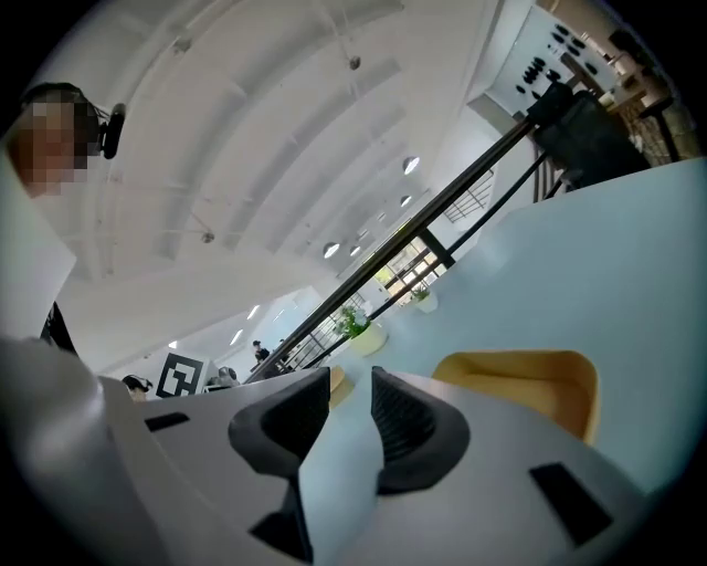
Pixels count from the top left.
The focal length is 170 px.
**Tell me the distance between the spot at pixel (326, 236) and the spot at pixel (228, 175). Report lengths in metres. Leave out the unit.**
3.74

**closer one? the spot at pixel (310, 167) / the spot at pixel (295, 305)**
spot at pixel (310, 167)

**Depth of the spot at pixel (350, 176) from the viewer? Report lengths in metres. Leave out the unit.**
4.11

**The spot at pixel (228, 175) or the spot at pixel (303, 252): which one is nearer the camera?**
spot at pixel (228, 175)

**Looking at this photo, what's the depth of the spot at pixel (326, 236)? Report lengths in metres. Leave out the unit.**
5.62

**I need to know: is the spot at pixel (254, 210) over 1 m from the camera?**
Yes

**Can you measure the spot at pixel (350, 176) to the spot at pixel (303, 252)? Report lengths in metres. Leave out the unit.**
2.85

